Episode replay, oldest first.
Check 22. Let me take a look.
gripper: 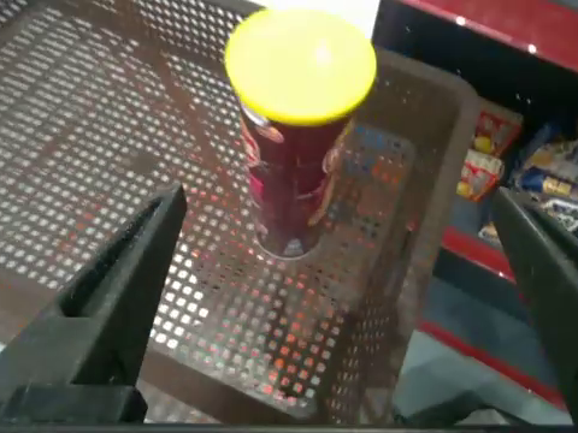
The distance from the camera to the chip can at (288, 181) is 254 mm.
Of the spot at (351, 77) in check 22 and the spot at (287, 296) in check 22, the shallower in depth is the spot at (351, 77) in check 22.
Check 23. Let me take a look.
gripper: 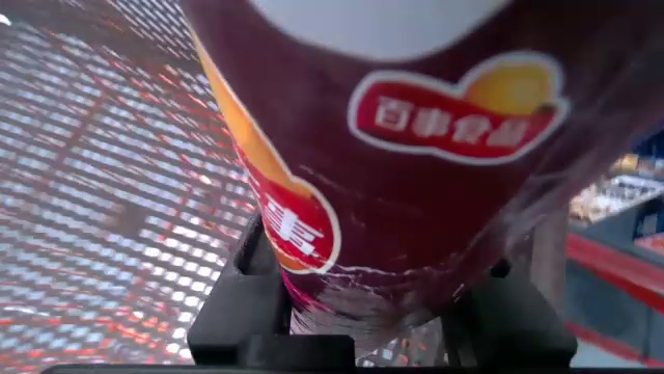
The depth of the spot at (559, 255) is 182 mm.
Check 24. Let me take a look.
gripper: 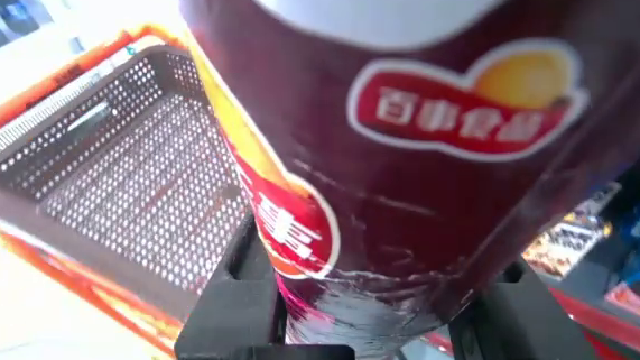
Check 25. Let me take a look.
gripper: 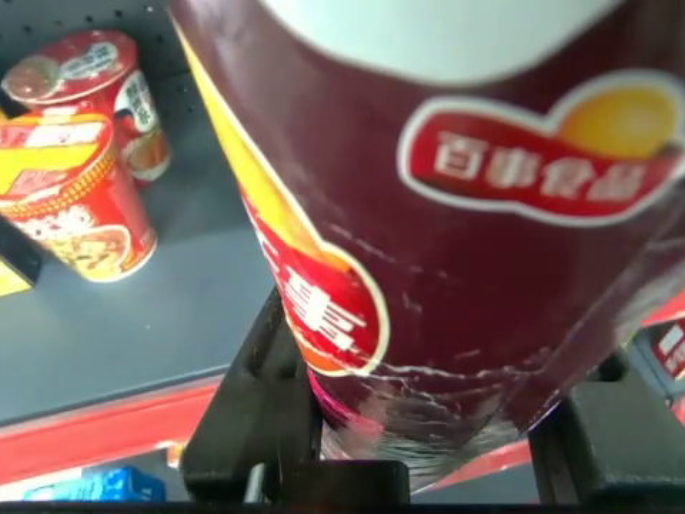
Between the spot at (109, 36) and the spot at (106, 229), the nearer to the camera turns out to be the spot at (106, 229).
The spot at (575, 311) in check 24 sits 678 mm from the camera.
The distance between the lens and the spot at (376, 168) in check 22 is 420 mm.
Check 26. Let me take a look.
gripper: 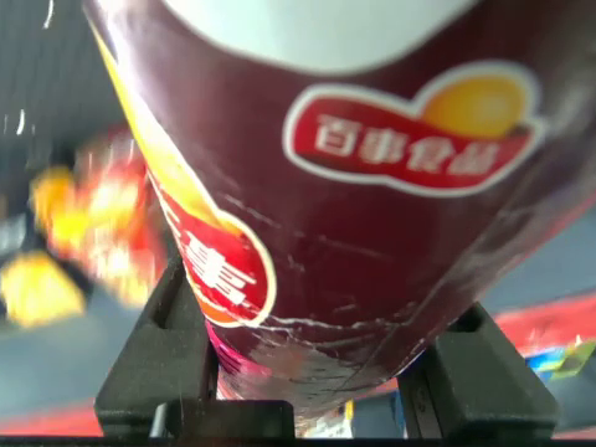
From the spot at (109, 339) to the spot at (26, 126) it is 247 mm.
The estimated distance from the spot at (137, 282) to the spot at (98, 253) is 58 mm.
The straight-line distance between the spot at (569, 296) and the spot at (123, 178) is 413 mm.
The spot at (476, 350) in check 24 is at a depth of 79 mm.
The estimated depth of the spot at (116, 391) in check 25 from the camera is 327 mm.
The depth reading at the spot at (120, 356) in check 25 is 344 mm.
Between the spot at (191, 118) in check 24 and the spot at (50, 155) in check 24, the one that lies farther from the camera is the spot at (191, 118) in check 24.
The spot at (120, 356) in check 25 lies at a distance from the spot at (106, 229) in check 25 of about 92 mm.
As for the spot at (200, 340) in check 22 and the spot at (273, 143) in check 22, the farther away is the spot at (200, 340) in check 22.
